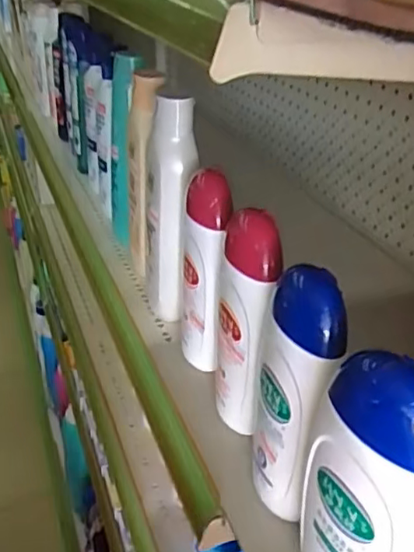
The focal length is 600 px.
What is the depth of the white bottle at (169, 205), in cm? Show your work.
Edges: (175, 94), (169, 321)
True size: about 21.2 cm
Apparent size = sqrt((175 - 169)^2 + (321 - 94)^2) = 227 px
Depth = focal length * true size / apparent size = 600 * 21.2 / 227 = 56.0 cm
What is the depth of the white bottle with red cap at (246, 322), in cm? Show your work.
Edges: (259, 208), (231, 429)
True size: about 15.6 cm
Apparent size = sqrt((259 - 231)^2 + (429 - 208)^2) = 223 px
Depth = focal length * true size / apparent size = 600 * 15.6 / 223 = 42.0 cm
